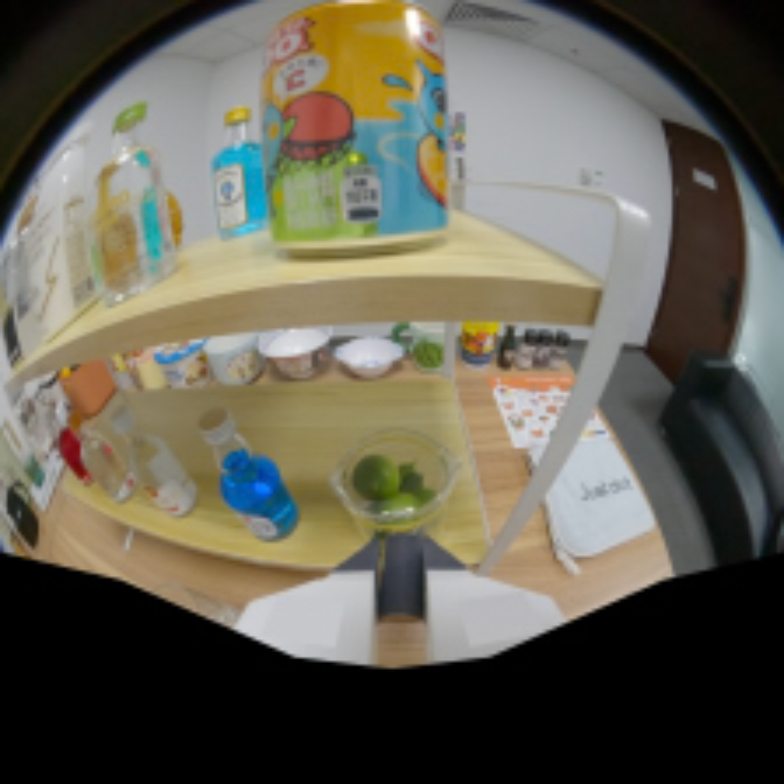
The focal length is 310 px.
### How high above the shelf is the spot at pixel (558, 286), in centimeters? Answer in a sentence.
It's 16.8 centimetres up.

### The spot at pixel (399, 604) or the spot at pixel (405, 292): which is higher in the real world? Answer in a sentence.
The spot at pixel (405, 292) is higher.

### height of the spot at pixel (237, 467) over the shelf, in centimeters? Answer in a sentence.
It's 6.9 centimetres up.

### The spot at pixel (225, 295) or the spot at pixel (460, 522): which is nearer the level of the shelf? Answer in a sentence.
It's the spot at pixel (460, 522).

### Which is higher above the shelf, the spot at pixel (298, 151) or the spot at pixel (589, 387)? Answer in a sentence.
The spot at pixel (298, 151) is higher.

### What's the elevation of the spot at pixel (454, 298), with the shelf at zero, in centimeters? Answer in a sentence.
Its height is 16.4 centimetres.

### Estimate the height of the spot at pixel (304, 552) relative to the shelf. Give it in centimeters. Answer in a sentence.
Its height is 0.0 centimetres.

